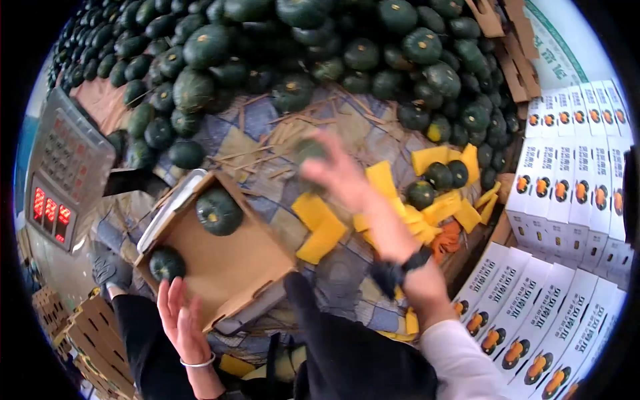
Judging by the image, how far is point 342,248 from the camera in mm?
507

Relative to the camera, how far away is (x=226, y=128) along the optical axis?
41.7 centimetres

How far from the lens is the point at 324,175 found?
279 mm

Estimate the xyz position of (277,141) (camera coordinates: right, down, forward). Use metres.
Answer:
(-0.116, -0.124, 0.444)

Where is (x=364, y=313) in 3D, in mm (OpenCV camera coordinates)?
(104, 334, 508)

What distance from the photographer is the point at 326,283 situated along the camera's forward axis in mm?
442

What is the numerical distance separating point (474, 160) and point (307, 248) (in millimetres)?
568

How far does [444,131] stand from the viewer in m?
0.493

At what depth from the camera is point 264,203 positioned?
45.9cm

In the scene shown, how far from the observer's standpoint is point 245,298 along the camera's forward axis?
1.190 ft

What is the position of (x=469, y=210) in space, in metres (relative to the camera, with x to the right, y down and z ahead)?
(0.468, 0.050, 0.562)

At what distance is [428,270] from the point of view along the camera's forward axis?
0.277m

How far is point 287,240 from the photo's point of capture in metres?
0.474

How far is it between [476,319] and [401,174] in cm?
47.1

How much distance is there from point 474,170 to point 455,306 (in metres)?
0.436

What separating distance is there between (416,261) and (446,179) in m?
0.294
